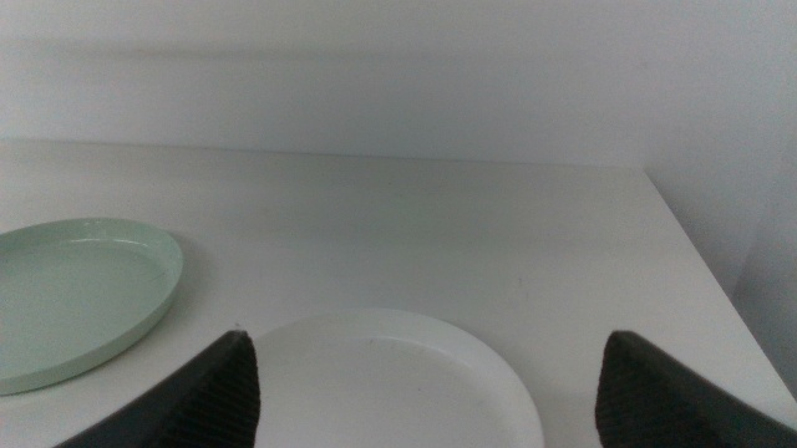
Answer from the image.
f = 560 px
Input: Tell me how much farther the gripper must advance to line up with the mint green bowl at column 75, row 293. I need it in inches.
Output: 10 in or so.
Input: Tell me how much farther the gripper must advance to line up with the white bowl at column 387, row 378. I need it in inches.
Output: 7 in or so.
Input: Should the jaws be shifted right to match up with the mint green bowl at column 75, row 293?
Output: Nope.
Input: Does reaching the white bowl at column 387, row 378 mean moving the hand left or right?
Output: For the white bowl at column 387, row 378, it's left.
